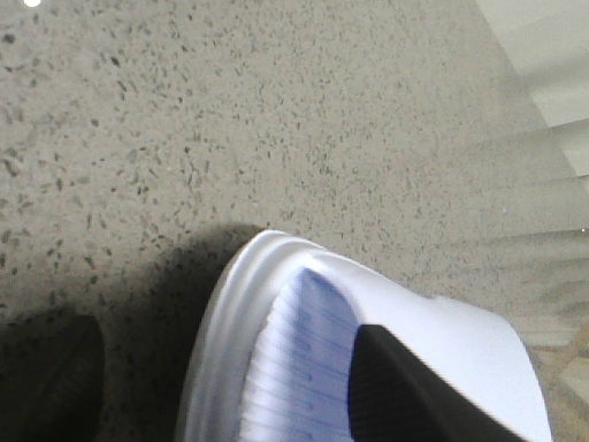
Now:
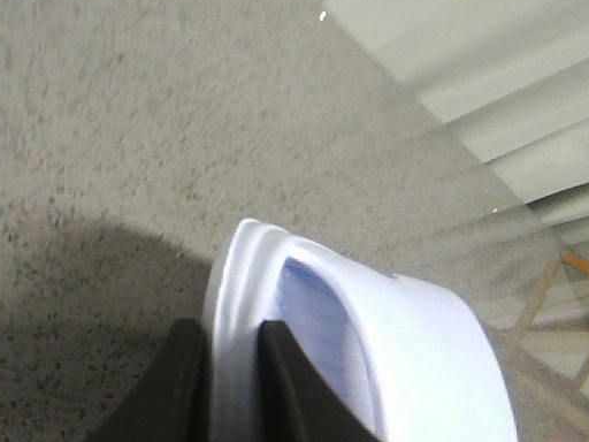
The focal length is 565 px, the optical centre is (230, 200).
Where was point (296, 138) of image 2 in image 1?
[425, 118]
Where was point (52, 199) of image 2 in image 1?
[188, 148]
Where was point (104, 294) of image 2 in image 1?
hidden
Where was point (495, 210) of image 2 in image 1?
[582, 228]
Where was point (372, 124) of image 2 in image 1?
[491, 116]
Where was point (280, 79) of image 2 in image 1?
[416, 47]
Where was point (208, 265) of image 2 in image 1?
hidden
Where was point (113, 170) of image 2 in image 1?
[252, 124]
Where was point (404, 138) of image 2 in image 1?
[517, 137]
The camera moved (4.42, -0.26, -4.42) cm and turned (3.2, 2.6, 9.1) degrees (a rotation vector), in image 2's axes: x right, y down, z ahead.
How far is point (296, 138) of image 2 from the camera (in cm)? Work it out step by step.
In image 1: (425, 118)
Lens distortion: small
Without the rotation = (425, 118) rotated by (-3.2, -2.6, -9.1) degrees = (383, 124)
Disparity in x = 383 - 296 = 87 px
Pixels from centre = 383 - 230 = 153 px
Depth = (focal length × move right - pixels from centre × move ahead) / disparity = (565 × 4.42 - 153 × (-4.42)) / 87 = (2497.3 - (-676.26)) / 87 = 3173.56 / 87 = 36.5 cm
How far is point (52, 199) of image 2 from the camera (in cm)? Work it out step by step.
In image 1: (188, 148)
Lens distortion: small
Without the rotation = (188, 148) rotated by (-3.2, -2.6, -9.1) degrees = (157, 189)
Disparity in x = 157 - 52 = 105 px
Pixels from centre = 157 - 230 = -73 px
Depth = (focal length × move right - pixels from centre × move ahead) / disparity = (565 × 4.42 - (-73) × (-4.42)) / 105 = (2497.3 - 322.66) / 105 = 2174.64 / 105 = 20.7 cm
